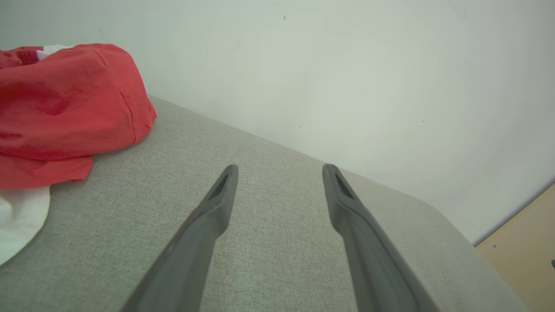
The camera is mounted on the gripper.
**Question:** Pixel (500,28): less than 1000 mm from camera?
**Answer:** Yes.

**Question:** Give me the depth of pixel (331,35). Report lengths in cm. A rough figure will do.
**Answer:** 54 cm.

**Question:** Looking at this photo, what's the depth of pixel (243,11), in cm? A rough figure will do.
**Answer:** 50 cm.

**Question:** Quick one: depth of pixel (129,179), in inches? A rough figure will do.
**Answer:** 8 in.

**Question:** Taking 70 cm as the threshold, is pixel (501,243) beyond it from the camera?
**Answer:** Yes.

